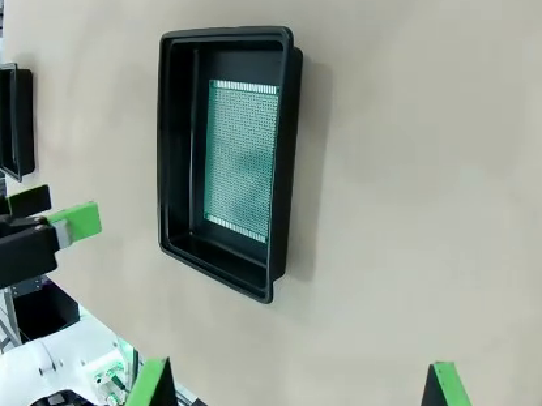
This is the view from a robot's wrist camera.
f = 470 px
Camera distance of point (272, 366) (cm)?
approximately 38.9 centimetres

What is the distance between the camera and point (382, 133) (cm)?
approximately 28.3 centimetres

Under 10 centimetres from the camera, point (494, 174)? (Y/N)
N

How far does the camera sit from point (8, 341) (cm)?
approximately 192.9 centimetres

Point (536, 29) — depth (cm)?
approximately 20.7 centimetres

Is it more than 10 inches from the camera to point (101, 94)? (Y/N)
Y

